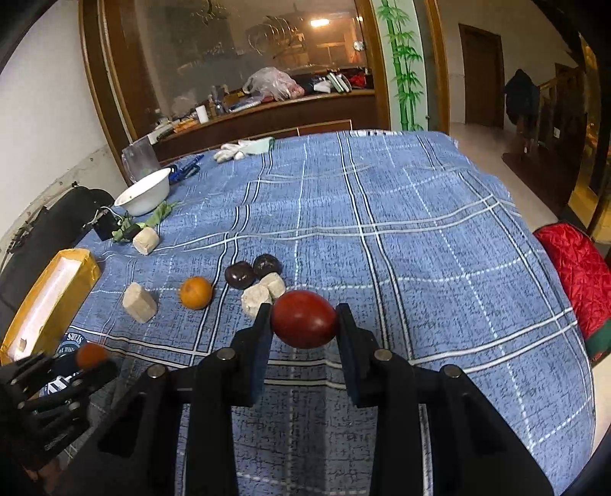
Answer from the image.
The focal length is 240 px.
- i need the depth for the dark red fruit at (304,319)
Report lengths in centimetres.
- 10.1 centimetres
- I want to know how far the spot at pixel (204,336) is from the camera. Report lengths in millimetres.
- 181 millimetres
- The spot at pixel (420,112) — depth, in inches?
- 31.3 inches
